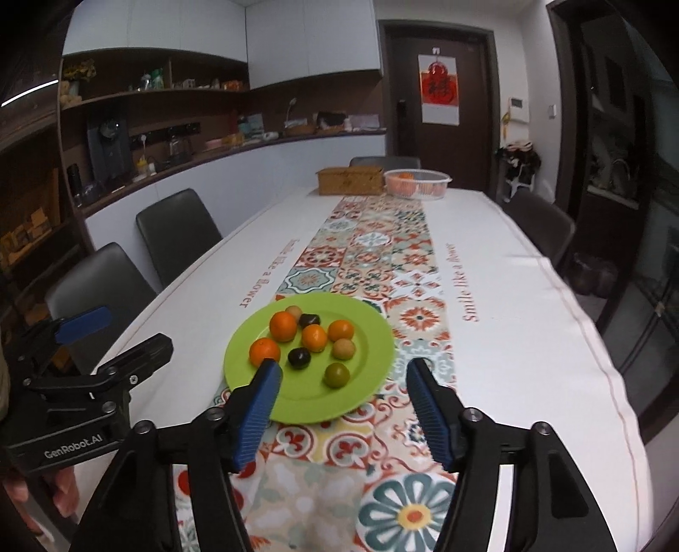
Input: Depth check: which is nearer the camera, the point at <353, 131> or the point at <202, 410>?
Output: The point at <202, 410>
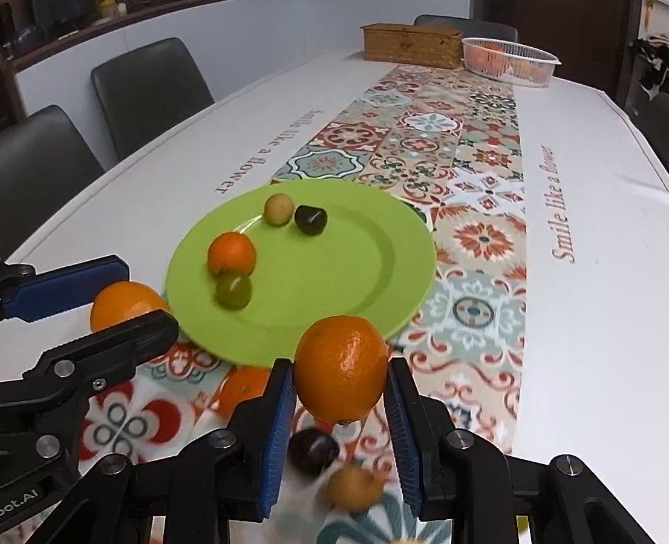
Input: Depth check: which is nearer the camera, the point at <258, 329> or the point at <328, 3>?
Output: The point at <258, 329>
